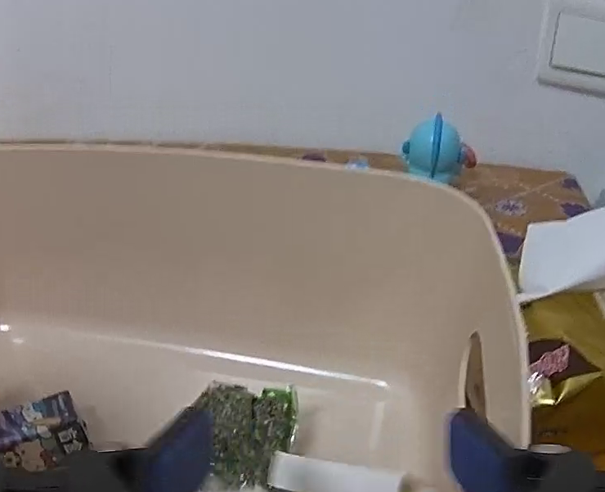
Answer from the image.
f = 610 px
Who's farther from the camera here, the spot at (319, 110) or the spot at (134, 202)?
=> spot at (319, 110)
Of the two, the spot at (445, 130) and the spot at (101, 313), which is closest to the camera?
=> spot at (101, 313)
If I'm looking through this camera, how far away is the spot at (103, 6)? Give it in cm. Roughly is fine.
=> 53
